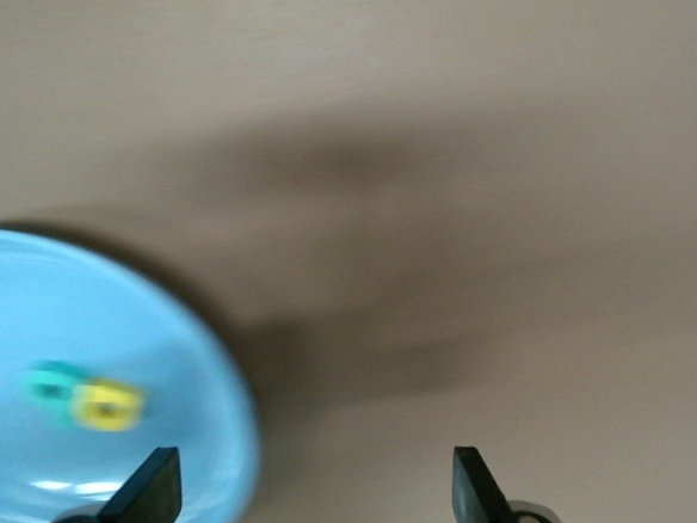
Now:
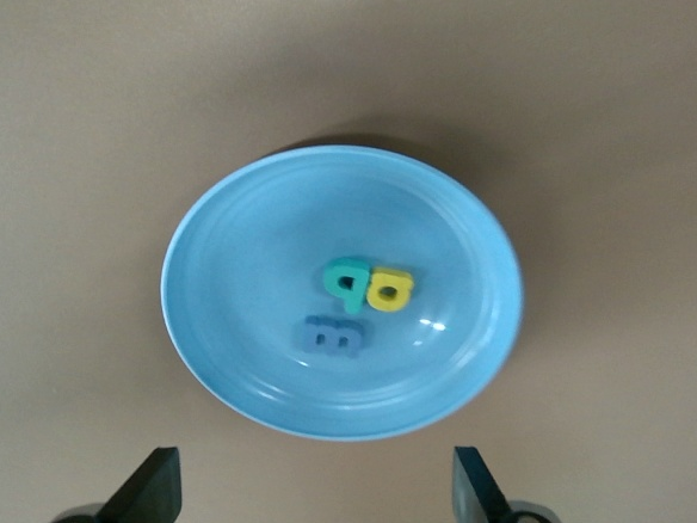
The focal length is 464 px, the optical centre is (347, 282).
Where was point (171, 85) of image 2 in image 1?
out of view
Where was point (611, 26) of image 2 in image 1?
[354, 163]
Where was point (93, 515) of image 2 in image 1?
on the gripper
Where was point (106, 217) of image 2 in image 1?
out of view
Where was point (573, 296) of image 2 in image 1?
[332, 442]
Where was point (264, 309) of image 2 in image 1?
out of view
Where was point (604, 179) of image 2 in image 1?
[358, 320]
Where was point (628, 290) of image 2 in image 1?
[393, 444]
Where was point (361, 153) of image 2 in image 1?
[42, 245]
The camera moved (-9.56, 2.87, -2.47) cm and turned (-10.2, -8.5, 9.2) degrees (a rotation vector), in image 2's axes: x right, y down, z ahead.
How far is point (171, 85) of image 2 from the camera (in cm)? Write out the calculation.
Match in image 1: out of view, so can't triangulate
Estimated depth ~ 21.4 cm
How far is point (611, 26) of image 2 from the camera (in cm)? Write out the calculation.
Match in image 1: (354, 163)
Lens distortion: small
Corrected for the turn = (354, 163) rotated by (10.2, 8.5, -9.2) degrees = (398, 63)
Parallax in x = 398 - 611 = -213 px
Pixels from centre = 398 - 347 = 51 px
Depth = (focal length * move right - pixels from centre * move ahead) / parallax = (464 * (-9.56) - 51 * (-2.47)) / (-213) = (-4435.84 - (-125.97)) / (-213) = -4309.87 / (-213) = 20.2 cm
